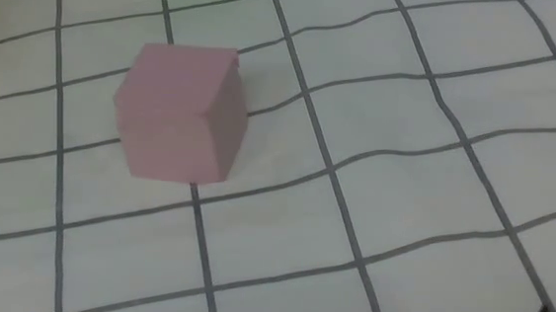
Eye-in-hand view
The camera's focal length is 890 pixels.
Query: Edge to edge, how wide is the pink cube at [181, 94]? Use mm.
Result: 47 millimeters
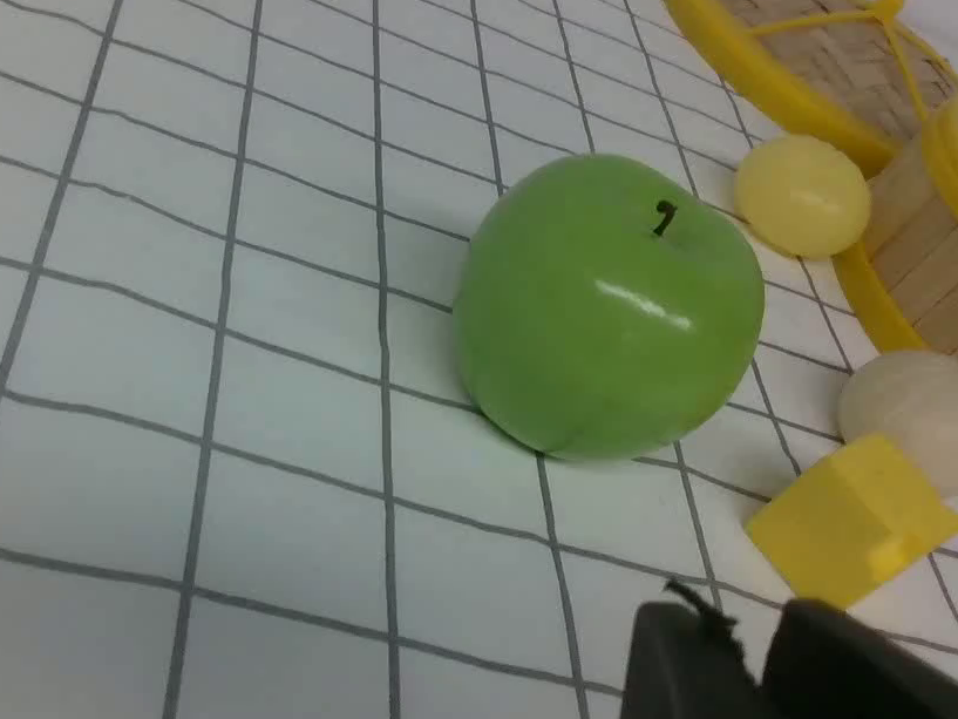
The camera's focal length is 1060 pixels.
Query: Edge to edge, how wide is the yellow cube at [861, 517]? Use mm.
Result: 47 millimeters
